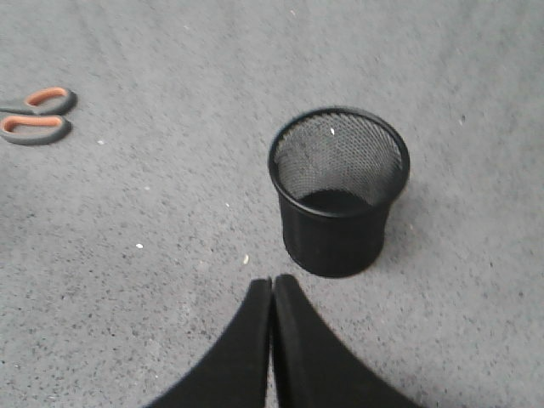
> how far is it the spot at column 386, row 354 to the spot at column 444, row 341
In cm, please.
4.1cm
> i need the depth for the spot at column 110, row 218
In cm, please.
36.5cm
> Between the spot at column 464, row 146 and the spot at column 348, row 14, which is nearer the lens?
The spot at column 464, row 146
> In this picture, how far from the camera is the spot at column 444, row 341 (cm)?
28.6cm
